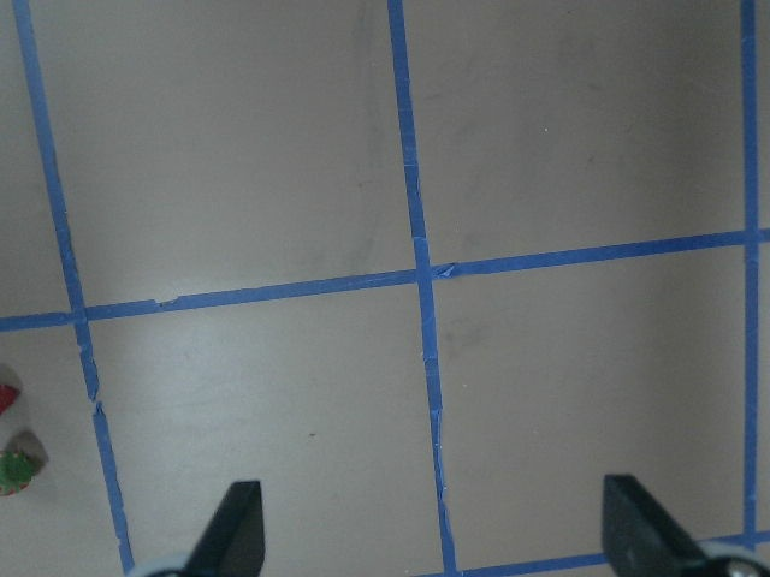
Operator: Question for the scene: gripper goes 15cm ahead in its facing direction — is the strawberry at column 9, row 393 still beyond it? Yes or no?
Robot: yes
Operator: Is the strawberry at column 9, row 393 positioned to the left or right of the gripper in this frame?
Robot: left
